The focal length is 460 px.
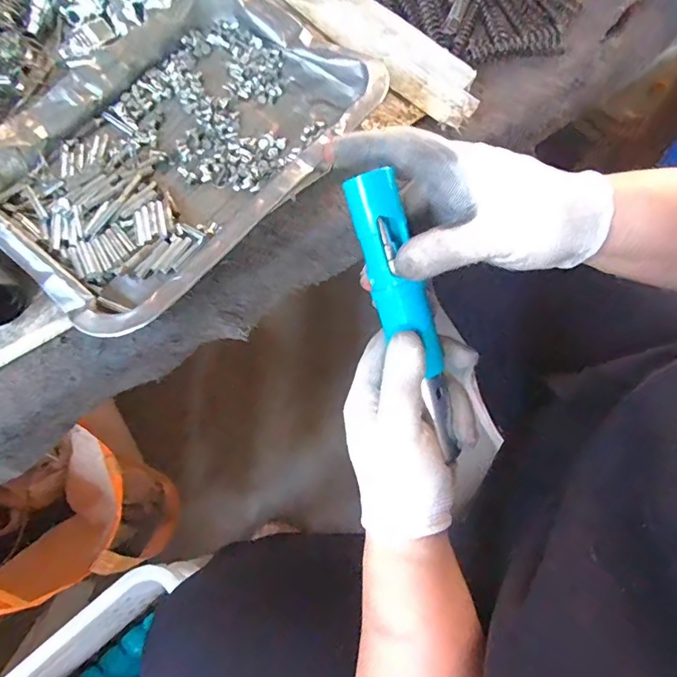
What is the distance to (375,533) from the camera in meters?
0.272

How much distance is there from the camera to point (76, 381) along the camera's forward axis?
27.4cm

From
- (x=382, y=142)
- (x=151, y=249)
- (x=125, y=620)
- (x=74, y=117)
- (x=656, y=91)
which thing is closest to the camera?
(x=382, y=142)

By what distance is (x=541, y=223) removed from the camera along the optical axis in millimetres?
249

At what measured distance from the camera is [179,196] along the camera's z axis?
1.032 feet

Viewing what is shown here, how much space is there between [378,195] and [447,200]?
4.0cm

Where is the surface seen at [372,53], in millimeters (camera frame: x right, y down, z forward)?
(25, -214, 359)

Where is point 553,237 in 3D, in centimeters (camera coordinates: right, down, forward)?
(11.3, -5.3, 24.9)

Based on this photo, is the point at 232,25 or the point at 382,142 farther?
the point at 232,25

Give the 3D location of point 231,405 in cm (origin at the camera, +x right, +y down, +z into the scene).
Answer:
(-20.6, 13.0, 88.3)

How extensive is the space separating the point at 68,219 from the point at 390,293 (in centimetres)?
21.1

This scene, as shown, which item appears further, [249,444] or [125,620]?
[249,444]

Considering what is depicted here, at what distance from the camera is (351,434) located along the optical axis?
0.286 meters

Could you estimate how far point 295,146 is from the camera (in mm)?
320

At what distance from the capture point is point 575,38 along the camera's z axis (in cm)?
36.5

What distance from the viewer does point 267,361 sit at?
2.962 ft

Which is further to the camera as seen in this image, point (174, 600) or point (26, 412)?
point (174, 600)

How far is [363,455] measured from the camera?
0.280m

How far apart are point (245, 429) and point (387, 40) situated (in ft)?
2.273

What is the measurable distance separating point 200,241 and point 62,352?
10.7 cm

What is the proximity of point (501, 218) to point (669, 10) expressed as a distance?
29.3 cm

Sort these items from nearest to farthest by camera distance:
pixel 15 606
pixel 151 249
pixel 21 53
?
pixel 151 249 → pixel 21 53 → pixel 15 606
